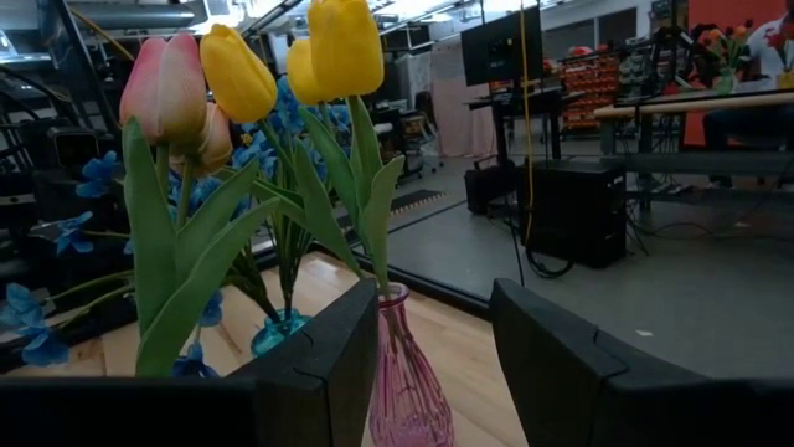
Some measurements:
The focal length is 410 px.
What is the full left/right, up/down, forward/back move of the jaws toward the pink vase at <410, 407> (cm)?
0.4 centimeters to the left, 17.5 centimeters down and 13.5 centimeters forward in the gripper frame.
What's the approach-axis offset to the green stem at <189, 163> from the fingertips (cm)?
Estimated 9.5 centimeters.
For the gripper to line up with the green stem at <189, 163>, what vertical move in the gripper's own frame is needed (cm)?
About 1.6 centimeters up.
Estimate the left/right move needed to align the gripper with the green stem at <189, 163>. [cm]
I'd say 11.2 centimeters to the left.
